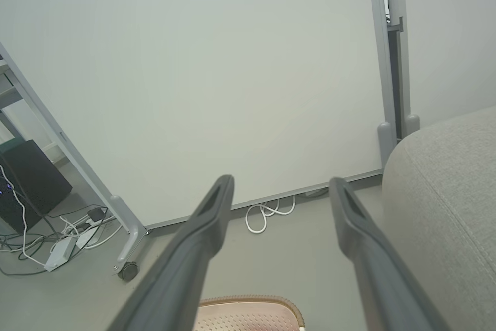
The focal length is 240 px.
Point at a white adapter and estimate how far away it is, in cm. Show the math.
Pixel: (64, 246)
Edges: (52, 270), (69, 236)
Size in pixels = √((69 - 52)² + (270 - 236)²) = 38 px
Actual size ≈ 18.1 cm
Depth = focal length · actual size / size in pixels = 240 · 18.1 / 38 = 114.3 cm
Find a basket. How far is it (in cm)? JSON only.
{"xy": [264, 314], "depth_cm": 47.9}
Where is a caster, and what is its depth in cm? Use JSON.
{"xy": [129, 271], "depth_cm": 84.0}
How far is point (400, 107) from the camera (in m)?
0.703
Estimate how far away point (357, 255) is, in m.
0.075
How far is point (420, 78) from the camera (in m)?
0.653
